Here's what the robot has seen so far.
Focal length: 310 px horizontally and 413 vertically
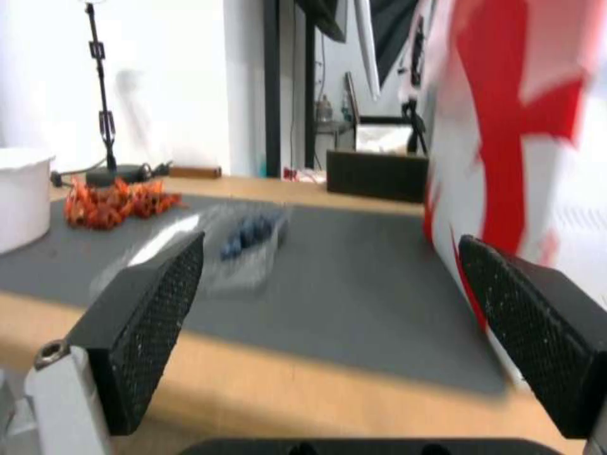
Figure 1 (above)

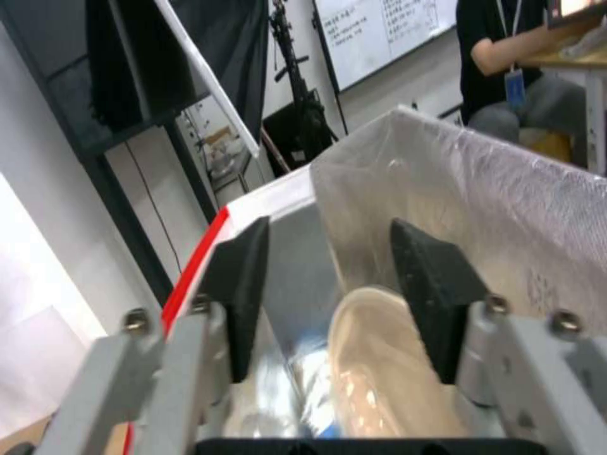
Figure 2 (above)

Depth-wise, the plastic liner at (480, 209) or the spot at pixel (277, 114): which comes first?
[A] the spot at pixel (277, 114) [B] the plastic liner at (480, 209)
[B]

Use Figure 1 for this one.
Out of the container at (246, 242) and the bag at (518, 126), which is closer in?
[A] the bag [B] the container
[A]

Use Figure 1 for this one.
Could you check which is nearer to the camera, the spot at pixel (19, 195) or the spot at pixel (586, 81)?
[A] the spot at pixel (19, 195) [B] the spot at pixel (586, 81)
[B]

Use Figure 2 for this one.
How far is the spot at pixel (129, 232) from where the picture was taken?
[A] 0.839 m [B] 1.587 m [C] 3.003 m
[A]

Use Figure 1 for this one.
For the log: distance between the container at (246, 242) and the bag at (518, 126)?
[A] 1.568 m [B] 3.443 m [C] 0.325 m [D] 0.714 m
[C]

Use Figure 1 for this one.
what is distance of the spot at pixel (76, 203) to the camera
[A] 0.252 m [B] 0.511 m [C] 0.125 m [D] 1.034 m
[B]

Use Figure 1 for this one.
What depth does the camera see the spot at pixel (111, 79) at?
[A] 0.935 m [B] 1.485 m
[A]

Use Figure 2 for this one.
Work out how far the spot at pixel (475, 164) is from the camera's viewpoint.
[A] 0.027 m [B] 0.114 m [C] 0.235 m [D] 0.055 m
[C]

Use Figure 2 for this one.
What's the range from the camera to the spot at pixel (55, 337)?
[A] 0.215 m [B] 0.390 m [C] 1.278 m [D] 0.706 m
[D]

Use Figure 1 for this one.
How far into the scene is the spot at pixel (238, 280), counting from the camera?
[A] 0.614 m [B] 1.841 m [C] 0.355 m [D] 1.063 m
[C]

